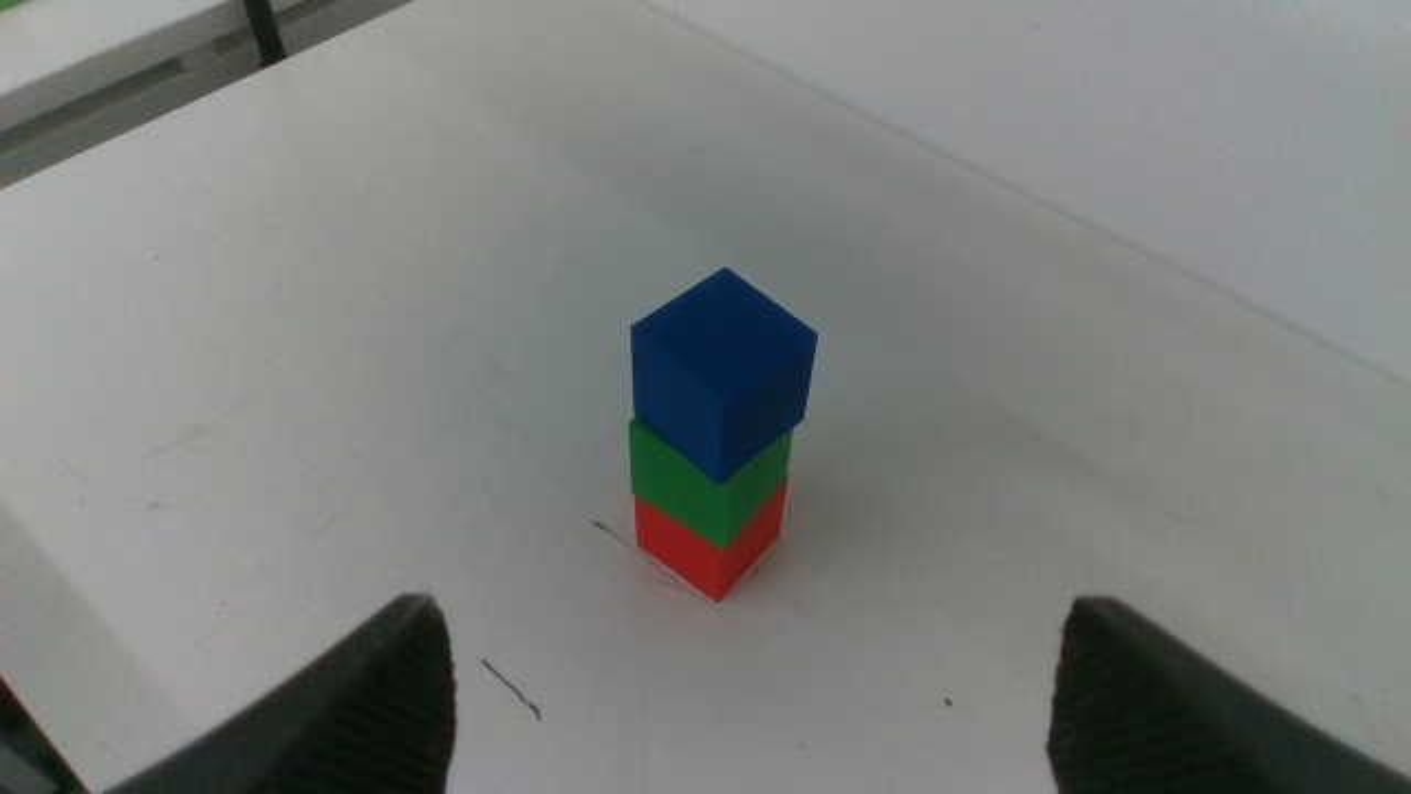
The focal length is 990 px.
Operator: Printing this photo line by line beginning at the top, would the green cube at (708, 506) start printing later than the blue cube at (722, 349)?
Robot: yes
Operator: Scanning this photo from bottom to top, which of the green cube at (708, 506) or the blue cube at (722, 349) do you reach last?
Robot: the blue cube
